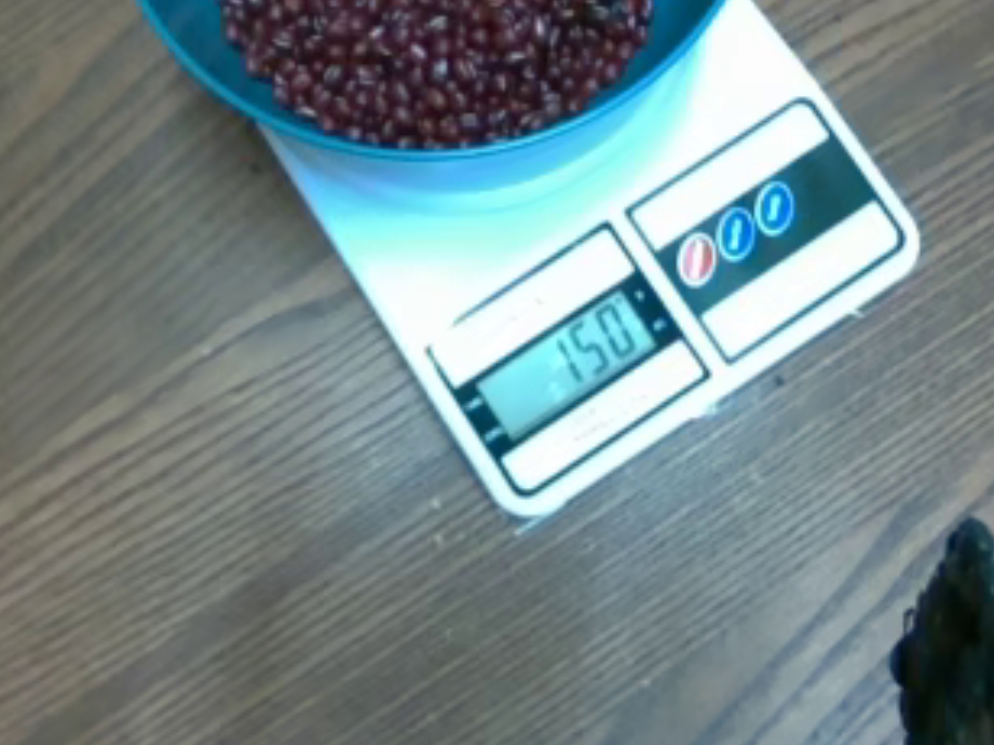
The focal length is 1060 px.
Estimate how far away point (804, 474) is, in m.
0.318
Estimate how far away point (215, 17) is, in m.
0.303
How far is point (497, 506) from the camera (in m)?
0.323
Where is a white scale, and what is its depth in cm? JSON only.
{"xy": [597, 270], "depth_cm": 31.9}
